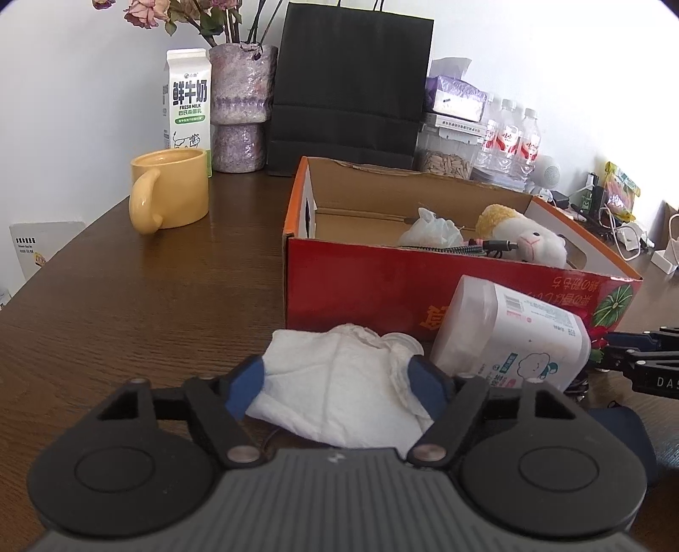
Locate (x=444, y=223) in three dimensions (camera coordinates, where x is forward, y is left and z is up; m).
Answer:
(0.234, -0.083, 0.047)

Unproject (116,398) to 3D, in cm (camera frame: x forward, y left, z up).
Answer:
(7.2, 6.5, -3.4)

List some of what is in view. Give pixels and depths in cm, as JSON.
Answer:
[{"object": "small crumpled bag", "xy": [428, 225], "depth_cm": 23.5}, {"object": "crumpled white cloth", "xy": [339, 382], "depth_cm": 13.8}, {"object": "yellow mug", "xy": [169, 190], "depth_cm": 29.2}, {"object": "black paper bag", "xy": [348, 85], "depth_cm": 45.4}, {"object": "milk carton", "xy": [186, 97], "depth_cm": 39.5}, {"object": "red cardboard box", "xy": [360, 284], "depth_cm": 17.7}]

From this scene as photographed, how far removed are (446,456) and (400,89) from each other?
21.33 inches

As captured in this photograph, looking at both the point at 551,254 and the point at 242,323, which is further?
the point at 551,254

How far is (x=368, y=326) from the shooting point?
197 millimetres

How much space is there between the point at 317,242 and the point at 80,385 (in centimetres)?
17.0

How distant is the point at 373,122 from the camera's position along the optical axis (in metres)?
0.485

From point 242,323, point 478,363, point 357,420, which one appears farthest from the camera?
point 242,323

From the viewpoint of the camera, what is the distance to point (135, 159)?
29.8 centimetres

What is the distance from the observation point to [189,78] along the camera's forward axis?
1.243 feet

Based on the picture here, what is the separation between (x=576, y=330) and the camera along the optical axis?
133mm

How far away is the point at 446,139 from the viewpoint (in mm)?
491

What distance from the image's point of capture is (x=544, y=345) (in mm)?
133

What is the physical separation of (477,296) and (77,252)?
14.62 inches

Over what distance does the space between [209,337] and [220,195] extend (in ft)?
0.958

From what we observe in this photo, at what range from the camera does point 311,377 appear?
139mm

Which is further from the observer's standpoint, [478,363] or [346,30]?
[346,30]
